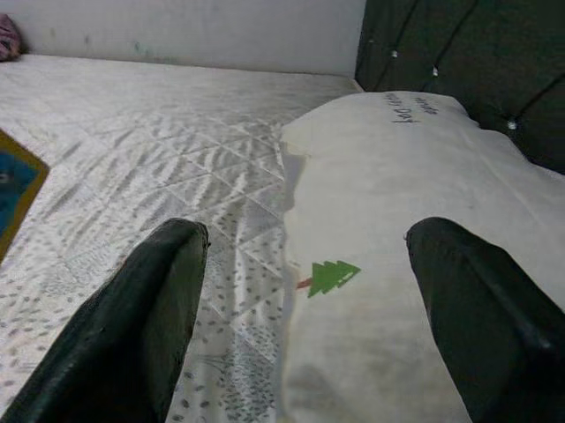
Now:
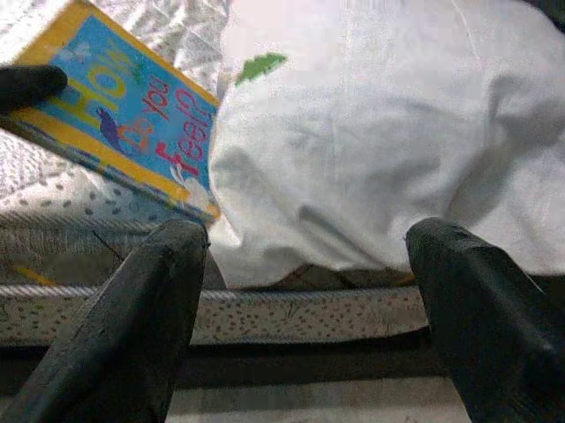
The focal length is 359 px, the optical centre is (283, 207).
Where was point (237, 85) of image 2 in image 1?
[309, 295]
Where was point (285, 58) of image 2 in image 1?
[358, 271]
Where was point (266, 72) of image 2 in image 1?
[340, 285]
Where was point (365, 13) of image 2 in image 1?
hidden
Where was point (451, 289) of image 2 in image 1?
on the gripper
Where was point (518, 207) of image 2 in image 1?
out of view
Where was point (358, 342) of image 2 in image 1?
out of view
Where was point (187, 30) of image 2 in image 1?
[247, 197]
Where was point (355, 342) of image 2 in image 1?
out of view
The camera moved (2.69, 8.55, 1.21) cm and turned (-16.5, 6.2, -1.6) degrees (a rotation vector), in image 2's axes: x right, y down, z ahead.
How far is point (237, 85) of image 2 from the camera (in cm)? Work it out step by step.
Same point in image 1: (309, 295)
Lens distortion: small
With the camera's turn undone = (309, 295) rotated by (16.5, -6.2, 1.6) degrees = (269, 190)
Shift in y = 190 − 85 = 105 px
Pixels from centre = 190 − 207 = -17 px
Depth = (focal length × move down − pixels from centre × move ahead) ÷ shift = (359 × 8.55 − (-17) × 1.21) ÷ 105 = (3069.45 − (-20.57)) ÷ 105 = 3090.02 ÷ 105 = 29.4 cm
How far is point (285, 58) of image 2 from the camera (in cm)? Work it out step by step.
Same point in image 1: (358, 271)
Lens distortion: small
With the camera's turn undone = (358, 271) rotated by (16.5, -6.2, 1.6) degrees = (317, 168)
Shift in y = 168 − 58 = 110 px
Pixels from centre = 168 − 207 = -39 px
Depth = (focal length × move down − pixels from centre × move ahead) ÷ shift = (359 × 8.55 − (-39) × 1.21) ÷ 110 = (3069.45 − (-47.19)) ÷ 110 = 3116.64 ÷ 110 = 28.3 cm
